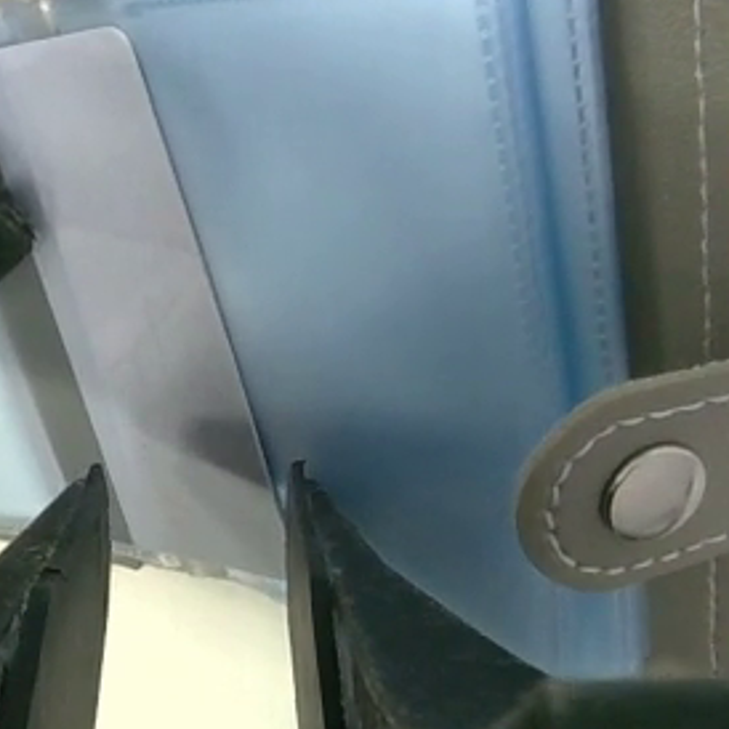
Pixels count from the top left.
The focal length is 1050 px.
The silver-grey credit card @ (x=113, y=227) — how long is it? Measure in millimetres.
Approx. 86 mm
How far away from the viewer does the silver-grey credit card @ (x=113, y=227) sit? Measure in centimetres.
Approx. 14.7 cm
